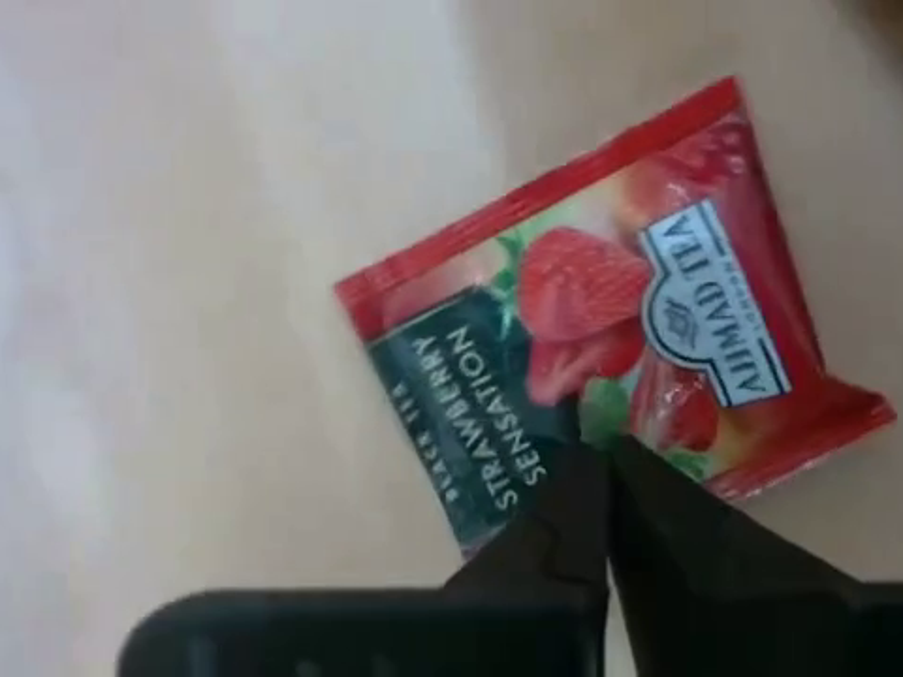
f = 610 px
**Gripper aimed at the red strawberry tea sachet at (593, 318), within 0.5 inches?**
No

